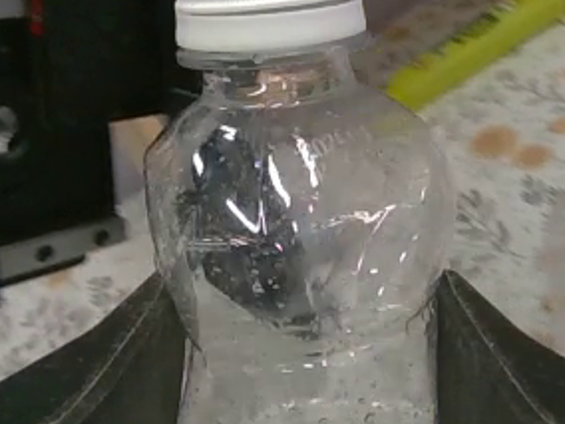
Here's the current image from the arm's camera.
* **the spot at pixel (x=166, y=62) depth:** 0.251 meters
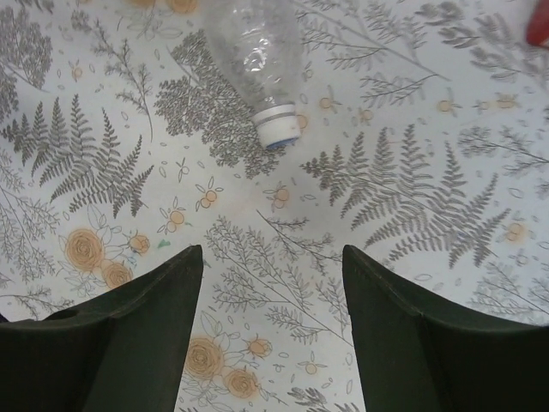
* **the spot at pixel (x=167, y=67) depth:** 0.281 meters
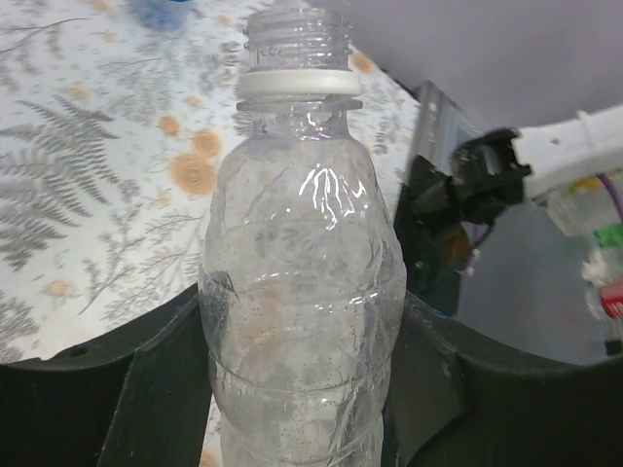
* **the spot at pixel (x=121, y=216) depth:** 0.317 meters
